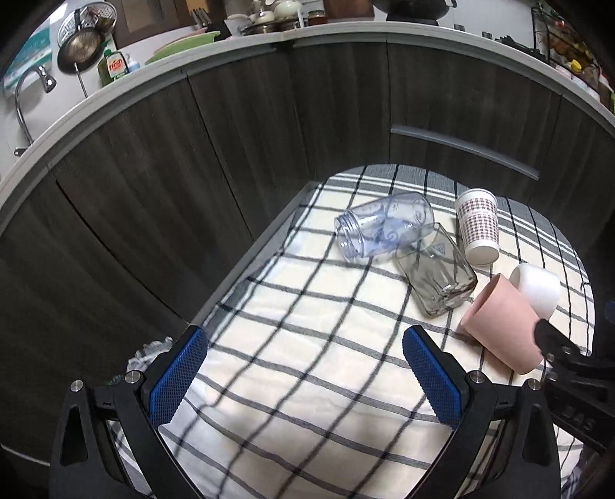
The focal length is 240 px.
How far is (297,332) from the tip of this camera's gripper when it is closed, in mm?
138

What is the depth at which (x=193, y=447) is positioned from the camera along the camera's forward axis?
17.3cm

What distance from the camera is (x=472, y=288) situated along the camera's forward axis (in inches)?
8.20

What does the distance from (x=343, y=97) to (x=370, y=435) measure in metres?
0.940

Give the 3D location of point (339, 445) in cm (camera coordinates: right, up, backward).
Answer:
(3.4, -17.9, -17.5)

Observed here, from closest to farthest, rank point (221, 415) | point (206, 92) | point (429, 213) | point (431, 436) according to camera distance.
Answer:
point (431, 436) → point (221, 415) → point (429, 213) → point (206, 92)

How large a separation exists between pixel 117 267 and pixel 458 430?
0.647m

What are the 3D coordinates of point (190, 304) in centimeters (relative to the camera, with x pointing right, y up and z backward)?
(-38.2, -14.5, -71.5)

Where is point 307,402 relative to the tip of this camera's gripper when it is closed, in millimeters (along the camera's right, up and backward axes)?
(3, -109, -79)

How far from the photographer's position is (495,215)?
0.249 metres

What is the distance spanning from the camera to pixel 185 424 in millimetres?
188

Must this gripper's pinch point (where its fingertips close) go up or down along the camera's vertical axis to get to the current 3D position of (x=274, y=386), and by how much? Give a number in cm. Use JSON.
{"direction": "down", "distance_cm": 9.9}

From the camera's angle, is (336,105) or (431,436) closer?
(431,436)

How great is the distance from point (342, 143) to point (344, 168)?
0.126 m

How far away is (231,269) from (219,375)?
0.653 m

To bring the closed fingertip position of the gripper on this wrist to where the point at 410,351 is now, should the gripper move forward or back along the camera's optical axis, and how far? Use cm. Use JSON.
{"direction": "back", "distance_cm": 3.1}

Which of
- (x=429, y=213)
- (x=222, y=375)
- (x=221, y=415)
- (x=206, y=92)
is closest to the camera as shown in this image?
(x=221, y=415)

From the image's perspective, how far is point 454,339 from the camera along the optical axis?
0.726 ft

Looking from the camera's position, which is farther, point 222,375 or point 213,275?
point 213,275

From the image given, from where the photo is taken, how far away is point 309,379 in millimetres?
225

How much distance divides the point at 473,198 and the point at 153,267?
722mm

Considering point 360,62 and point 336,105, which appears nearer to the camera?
point 360,62

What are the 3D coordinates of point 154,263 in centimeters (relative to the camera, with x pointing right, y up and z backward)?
(-41.0, -0.8, -55.1)

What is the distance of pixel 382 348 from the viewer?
23.4 centimetres

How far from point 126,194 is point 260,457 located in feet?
1.851

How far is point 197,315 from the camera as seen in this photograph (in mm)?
763

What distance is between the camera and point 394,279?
284 millimetres
